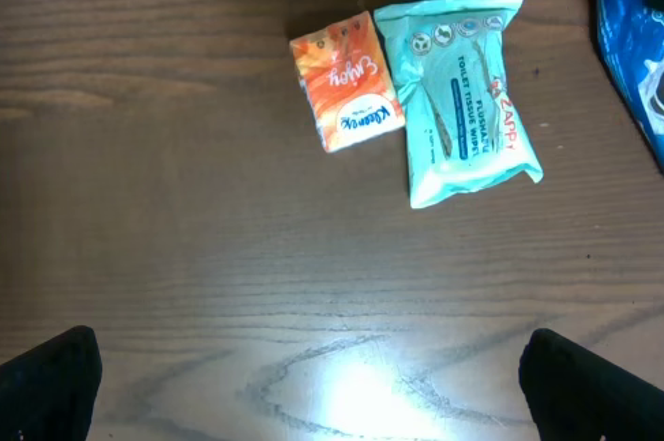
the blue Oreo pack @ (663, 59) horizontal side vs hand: right
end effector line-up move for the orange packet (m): 0.023 to the right, then 0.019 up
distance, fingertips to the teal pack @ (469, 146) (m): 0.199
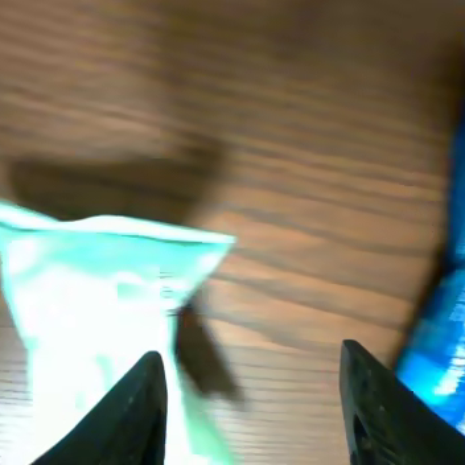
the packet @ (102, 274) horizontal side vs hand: left
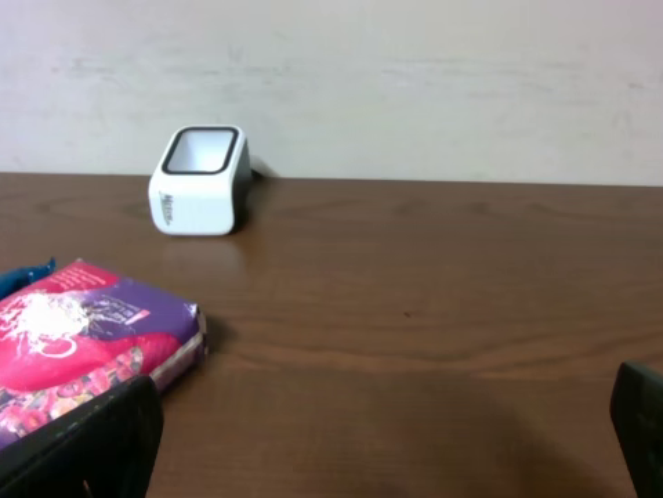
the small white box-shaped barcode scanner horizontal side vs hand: left
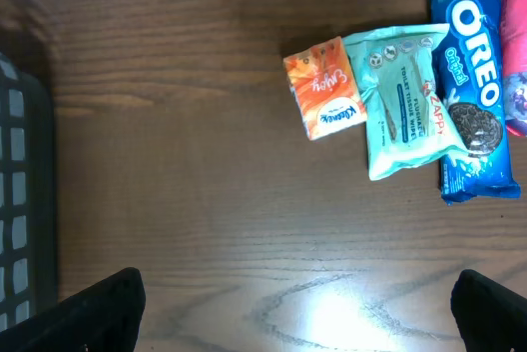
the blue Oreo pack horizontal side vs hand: right
